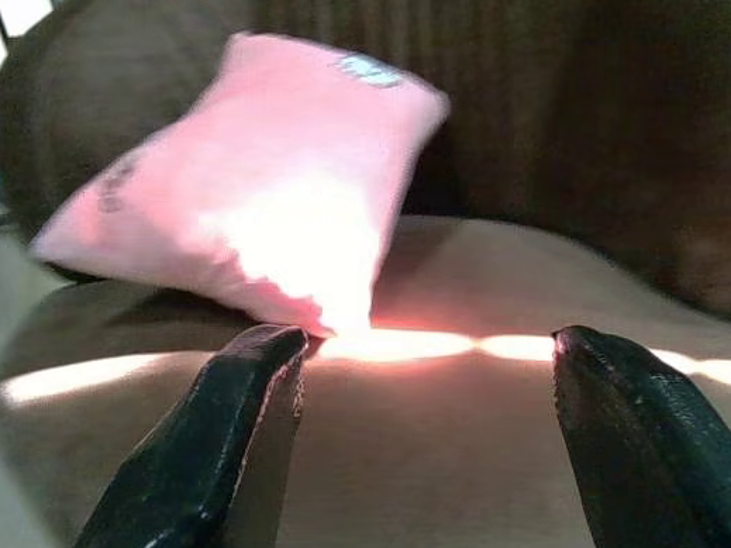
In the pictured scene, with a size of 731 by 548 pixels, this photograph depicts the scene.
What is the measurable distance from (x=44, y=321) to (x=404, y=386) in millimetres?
396

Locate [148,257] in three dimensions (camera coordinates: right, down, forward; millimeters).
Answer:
(-173, -13, 464)

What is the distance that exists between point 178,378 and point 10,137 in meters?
0.34

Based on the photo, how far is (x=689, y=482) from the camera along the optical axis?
59 millimetres

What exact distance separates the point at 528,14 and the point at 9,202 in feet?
2.01

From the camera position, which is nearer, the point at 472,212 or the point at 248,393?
the point at 248,393

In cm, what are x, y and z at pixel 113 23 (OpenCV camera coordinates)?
(-29.2, -29.1, 68.3)

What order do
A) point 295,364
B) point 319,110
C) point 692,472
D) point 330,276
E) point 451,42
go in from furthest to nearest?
point 451,42
point 319,110
point 330,276
point 295,364
point 692,472

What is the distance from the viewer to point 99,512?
6.0 centimetres

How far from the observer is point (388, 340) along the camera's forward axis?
1.529 feet

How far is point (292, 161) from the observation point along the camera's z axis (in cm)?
49.2

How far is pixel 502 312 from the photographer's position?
509 mm

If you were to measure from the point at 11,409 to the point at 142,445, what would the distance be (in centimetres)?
51.8

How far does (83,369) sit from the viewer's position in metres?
0.49

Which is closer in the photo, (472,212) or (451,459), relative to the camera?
(451,459)

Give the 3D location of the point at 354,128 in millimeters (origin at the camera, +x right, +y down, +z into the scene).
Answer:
(-10, -137, 548)

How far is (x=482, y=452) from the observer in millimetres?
384

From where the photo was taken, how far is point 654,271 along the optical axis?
57.3 cm

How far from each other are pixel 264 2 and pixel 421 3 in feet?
0.66

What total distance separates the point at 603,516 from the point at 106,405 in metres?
0.45

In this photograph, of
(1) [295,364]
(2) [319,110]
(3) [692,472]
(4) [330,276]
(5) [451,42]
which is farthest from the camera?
(5) [451,42]

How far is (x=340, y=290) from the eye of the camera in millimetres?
452

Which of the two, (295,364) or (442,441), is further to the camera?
(442,441)
